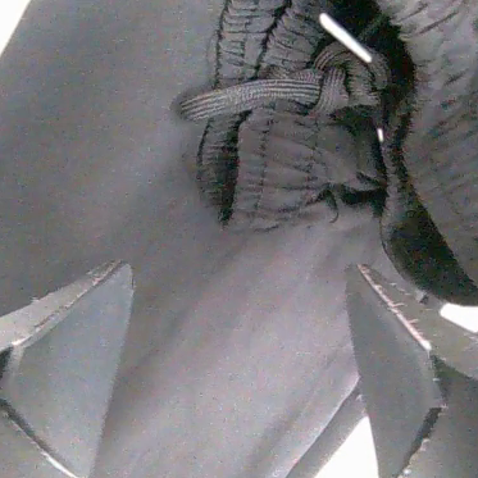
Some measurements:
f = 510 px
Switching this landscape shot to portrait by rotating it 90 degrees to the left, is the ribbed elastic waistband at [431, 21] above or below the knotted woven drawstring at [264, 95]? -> above
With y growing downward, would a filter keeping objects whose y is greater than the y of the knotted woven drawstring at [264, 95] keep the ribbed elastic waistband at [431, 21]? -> no
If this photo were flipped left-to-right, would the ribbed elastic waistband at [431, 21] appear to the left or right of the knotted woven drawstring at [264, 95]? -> left
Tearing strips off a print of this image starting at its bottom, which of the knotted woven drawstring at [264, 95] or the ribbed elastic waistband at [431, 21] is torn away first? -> the knotted woven drawstring
